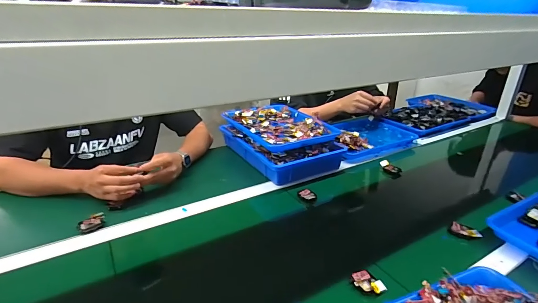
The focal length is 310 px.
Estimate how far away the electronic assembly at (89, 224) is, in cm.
65.4
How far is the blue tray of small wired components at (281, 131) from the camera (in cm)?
94.8
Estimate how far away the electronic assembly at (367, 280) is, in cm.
52.4
